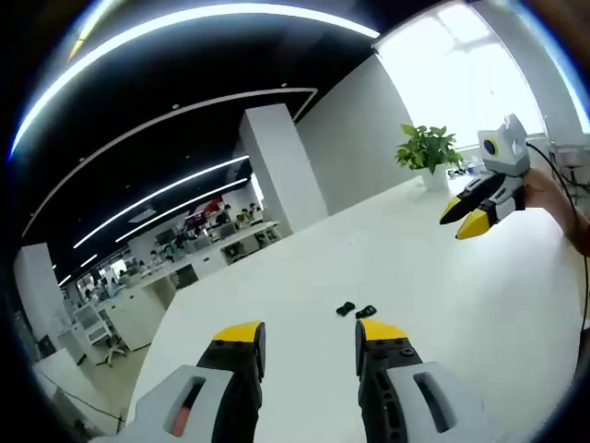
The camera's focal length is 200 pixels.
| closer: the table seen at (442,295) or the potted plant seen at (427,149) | the table |
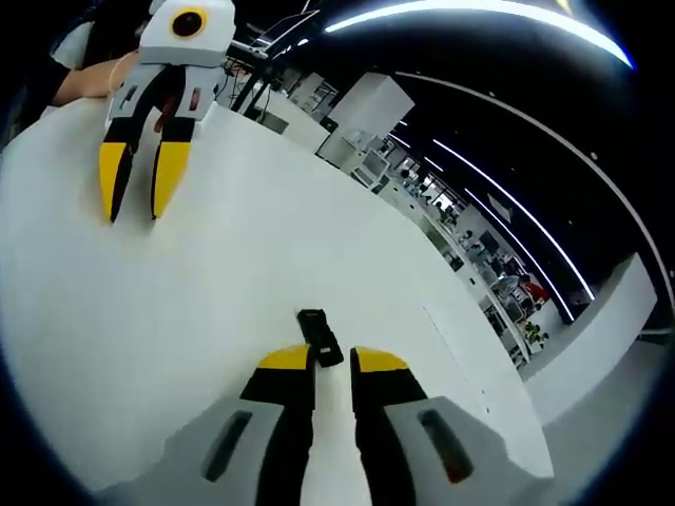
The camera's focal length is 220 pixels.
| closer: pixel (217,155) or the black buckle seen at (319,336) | the black buckle seen at (319,336) |
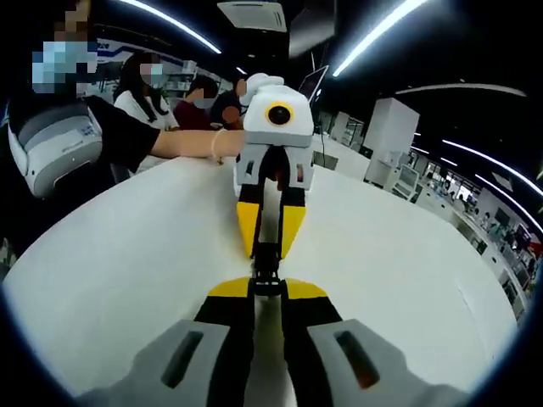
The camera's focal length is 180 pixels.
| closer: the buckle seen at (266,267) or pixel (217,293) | pixel (217,293) |
